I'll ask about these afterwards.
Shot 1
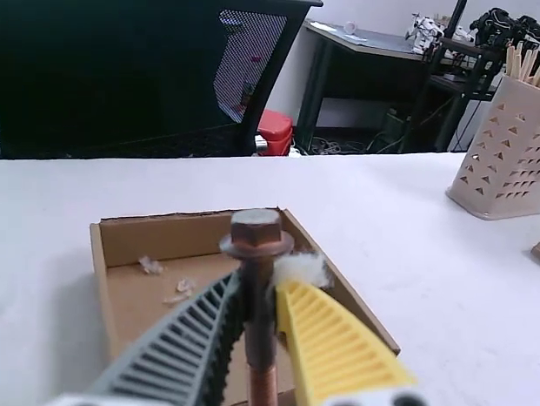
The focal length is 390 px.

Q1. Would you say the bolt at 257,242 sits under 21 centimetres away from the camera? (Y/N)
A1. Y

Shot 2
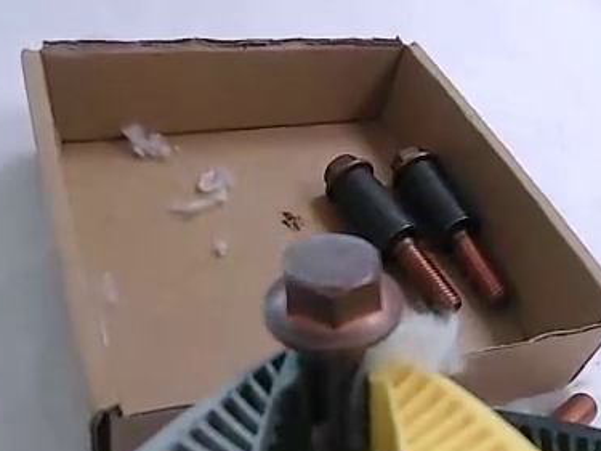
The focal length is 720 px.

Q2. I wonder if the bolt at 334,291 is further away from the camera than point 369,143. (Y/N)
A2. N

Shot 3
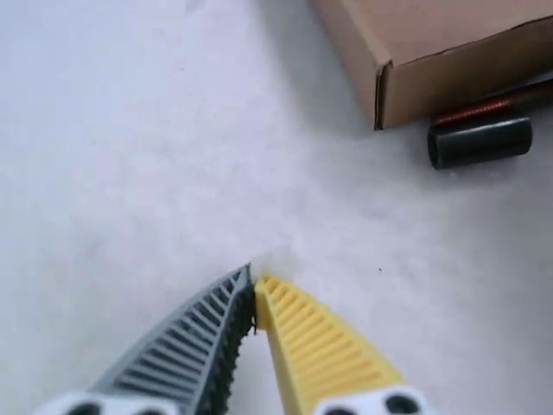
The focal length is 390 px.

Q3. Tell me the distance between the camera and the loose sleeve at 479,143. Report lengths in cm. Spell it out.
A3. seventeen centimetres

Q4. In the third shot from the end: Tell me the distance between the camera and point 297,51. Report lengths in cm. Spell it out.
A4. two hundred twenty-seven centimetres

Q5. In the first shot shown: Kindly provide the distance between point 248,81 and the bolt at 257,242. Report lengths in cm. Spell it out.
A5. sixty-five centimetres

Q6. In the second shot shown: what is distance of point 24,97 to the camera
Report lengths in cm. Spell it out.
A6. thirty-six centimetres

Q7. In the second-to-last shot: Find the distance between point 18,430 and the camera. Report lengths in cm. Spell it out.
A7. twenty-four centimetres

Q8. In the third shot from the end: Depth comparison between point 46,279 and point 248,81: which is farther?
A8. point 248,81

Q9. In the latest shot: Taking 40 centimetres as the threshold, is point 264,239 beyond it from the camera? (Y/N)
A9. N

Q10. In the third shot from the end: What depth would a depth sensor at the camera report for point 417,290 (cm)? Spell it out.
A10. thirty-seven centimetres

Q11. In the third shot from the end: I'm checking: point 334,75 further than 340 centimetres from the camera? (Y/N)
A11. N

